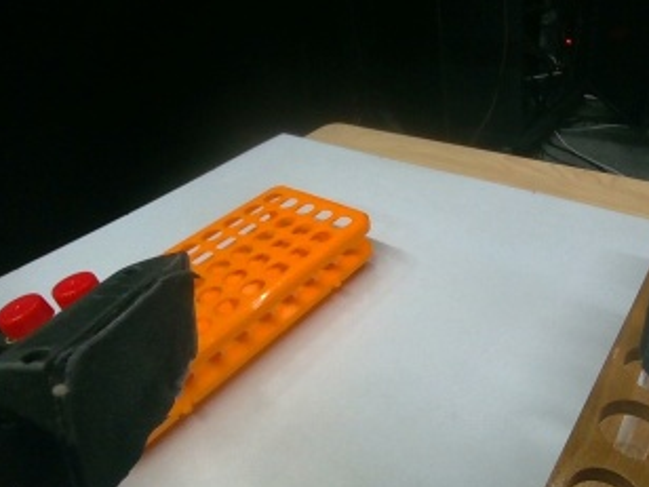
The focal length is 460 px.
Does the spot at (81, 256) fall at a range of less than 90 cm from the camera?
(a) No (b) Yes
b
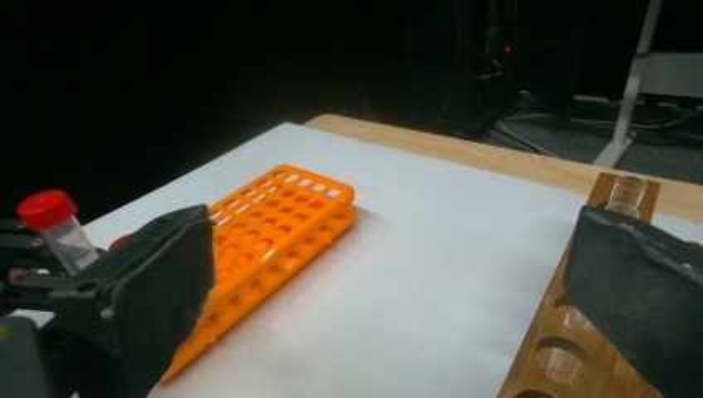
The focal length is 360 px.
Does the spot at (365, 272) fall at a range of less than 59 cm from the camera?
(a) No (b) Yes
b
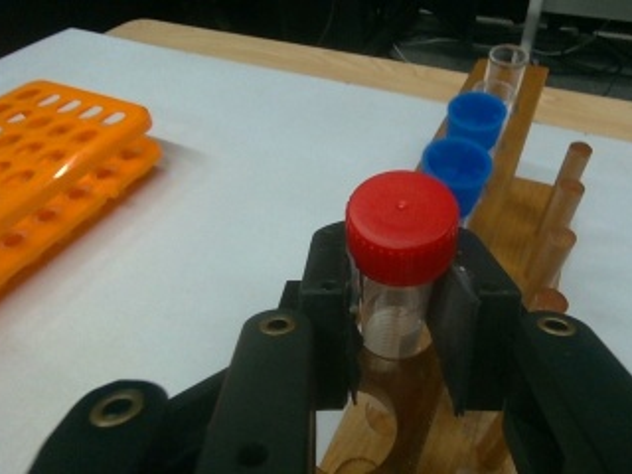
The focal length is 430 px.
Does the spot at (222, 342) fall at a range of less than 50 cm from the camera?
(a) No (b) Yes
b
